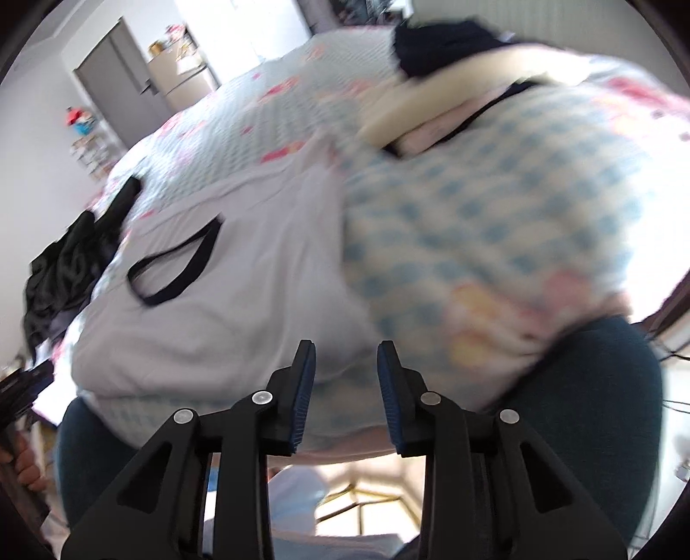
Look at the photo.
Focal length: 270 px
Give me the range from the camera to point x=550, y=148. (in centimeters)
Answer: Point x=550, y=148 sits about 13.6 cm away.
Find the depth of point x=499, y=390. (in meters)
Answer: Around 0.136 m.
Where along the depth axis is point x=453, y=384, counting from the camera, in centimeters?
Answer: About 14.7 cm from the camera.
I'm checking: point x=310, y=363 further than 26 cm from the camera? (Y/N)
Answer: N
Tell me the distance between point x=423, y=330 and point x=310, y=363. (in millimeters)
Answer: 81 mm or so.
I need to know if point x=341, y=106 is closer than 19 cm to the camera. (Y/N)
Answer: N
